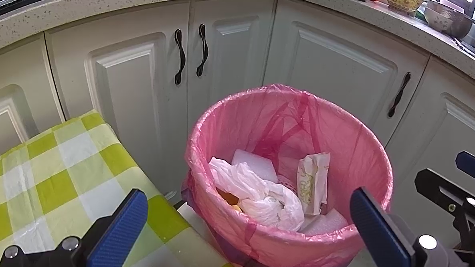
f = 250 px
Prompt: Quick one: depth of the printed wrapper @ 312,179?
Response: 0.349 metres.

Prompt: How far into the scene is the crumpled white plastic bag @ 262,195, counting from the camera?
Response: 0.301 metres.

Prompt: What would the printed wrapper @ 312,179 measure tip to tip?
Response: 0.095 metres.

